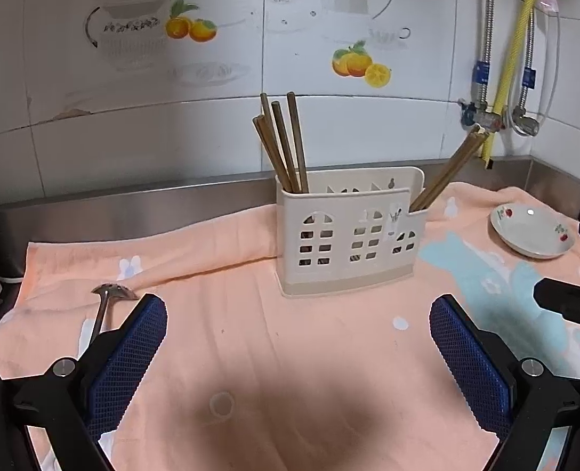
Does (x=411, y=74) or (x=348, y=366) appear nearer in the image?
(x=348, y=366)

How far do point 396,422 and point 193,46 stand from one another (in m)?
0.47

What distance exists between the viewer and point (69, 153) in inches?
14.24

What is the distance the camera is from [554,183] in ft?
1.85

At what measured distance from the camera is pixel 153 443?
22.6 centimetres

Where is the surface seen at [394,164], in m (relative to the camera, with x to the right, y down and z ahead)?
(0.172, -0.115, 0.513)

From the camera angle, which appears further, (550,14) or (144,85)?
(550,14)

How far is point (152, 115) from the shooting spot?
14.81 inches

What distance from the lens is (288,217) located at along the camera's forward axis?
349 millimetres

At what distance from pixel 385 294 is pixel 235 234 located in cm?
21.3

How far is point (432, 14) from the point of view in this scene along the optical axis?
39.9 cm

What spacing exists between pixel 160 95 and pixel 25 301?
32.5 centimetres

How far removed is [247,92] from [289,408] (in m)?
0.37

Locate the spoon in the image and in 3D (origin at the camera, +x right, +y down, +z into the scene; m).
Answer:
[103, 305], at (-0.209, 0.083, 0.321)

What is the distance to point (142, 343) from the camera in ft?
0.32

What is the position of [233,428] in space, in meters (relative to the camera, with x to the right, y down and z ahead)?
(-0.050, 0.171, 0.252)

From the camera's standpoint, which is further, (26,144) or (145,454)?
(26,144)

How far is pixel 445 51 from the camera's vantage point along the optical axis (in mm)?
440
